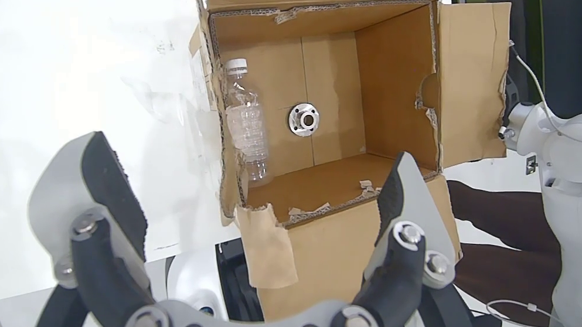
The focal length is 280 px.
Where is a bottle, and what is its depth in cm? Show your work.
Position in the image: (245, 122)
Edges: (235, 59), (256, 184)
Span in the image = √((256 − 235)² + (184 − 59)²) = 127 px
Actual span ≈ 18.7 cm
Depth = focal length × actual span ÷ span in the image = 280 × 18.7 ÷ 127 = 41.2 cm
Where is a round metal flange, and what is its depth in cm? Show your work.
Position in the image: (303, 118)
Edges: (303, 102), (303, 136)
Span in the image = 136 − 102 = 34 px
Actual span ≈ 5.6 cm
Depth = focal length × actual span ÷ span in the image = 280 × 5.6 ÷ 34 = 46.1 cm
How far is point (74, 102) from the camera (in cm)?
36.9
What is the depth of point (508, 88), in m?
0.397
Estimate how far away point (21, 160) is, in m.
0.355
